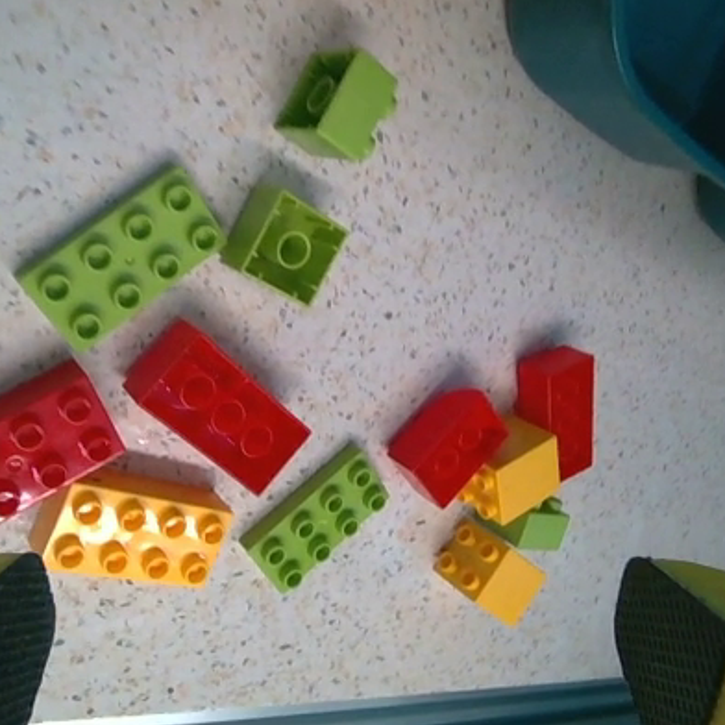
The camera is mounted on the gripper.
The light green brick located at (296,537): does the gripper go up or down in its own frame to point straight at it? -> down
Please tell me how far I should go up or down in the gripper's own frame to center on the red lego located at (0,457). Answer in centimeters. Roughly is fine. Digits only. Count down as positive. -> 6
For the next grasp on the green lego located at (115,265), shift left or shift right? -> left
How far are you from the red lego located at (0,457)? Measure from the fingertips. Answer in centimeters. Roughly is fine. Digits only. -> 16
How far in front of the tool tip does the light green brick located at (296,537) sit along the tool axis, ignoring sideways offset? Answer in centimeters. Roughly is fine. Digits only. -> 16
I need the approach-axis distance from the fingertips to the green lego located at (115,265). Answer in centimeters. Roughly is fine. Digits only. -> 15
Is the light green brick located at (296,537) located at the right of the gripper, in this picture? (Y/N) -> N
